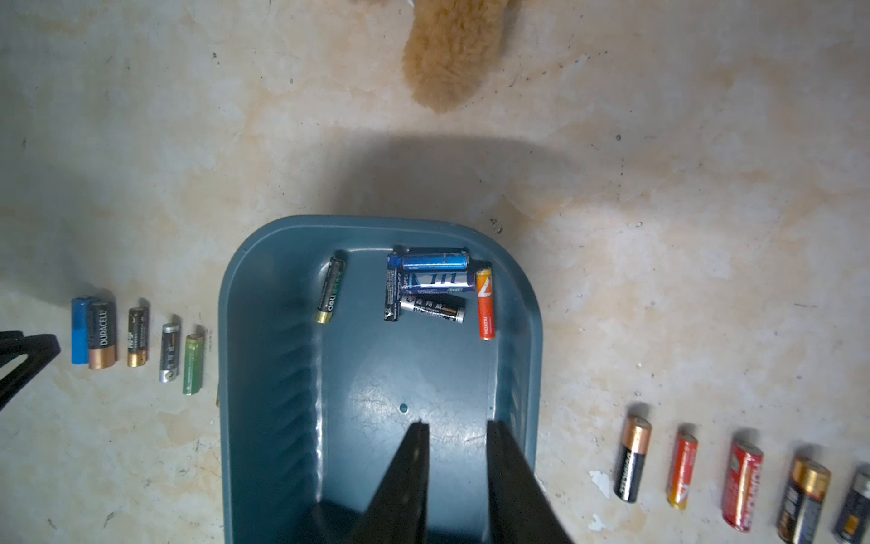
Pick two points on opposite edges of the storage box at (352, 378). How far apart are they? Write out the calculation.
Actual span ≈ 16.0 cm
Endpoints: (220, 380), (539, 377)
Apparent span = √((539 − 220)² + (380 − 377)²) = 319 px
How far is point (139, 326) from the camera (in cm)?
23.5
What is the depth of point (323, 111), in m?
0.207
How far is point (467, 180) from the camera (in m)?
0.199
